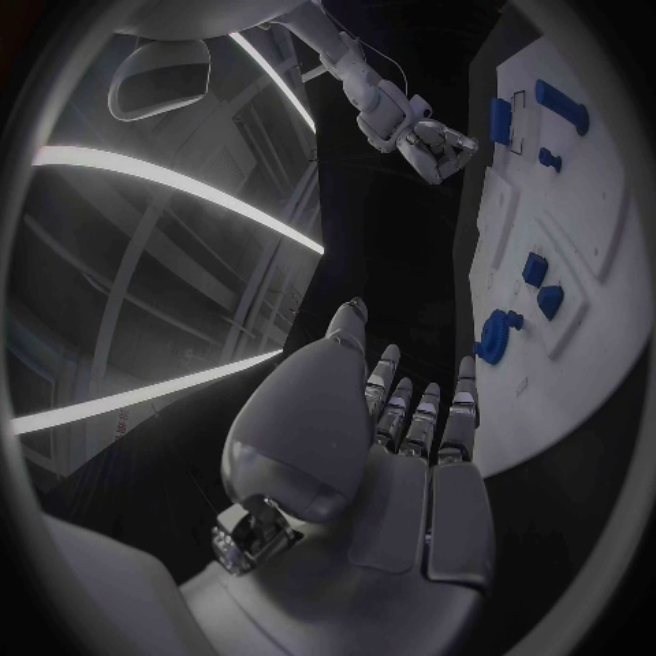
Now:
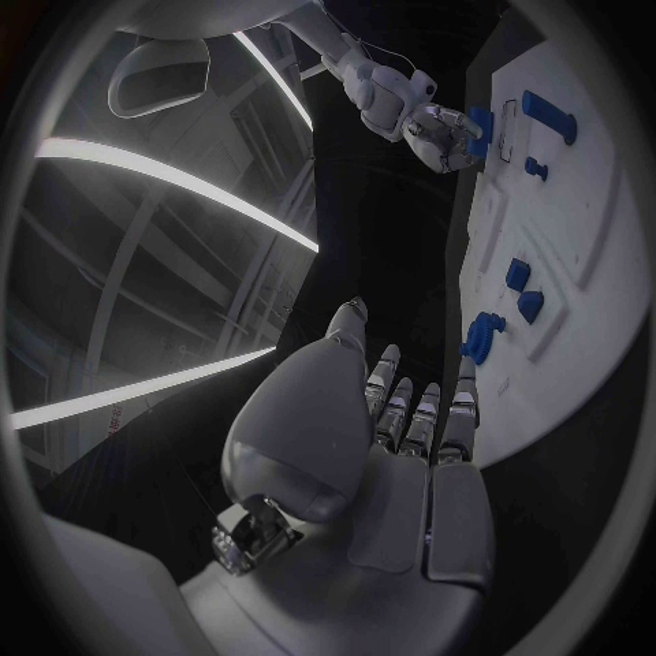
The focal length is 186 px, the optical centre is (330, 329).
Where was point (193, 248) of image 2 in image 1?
[198, 252]
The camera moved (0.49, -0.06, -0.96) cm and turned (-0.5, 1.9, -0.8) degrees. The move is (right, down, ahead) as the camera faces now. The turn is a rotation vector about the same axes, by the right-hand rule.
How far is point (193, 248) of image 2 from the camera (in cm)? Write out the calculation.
Match in image 1: (198, 252)
Lens distortion: too large to triangulate
Depth ≈ 177.2 cm
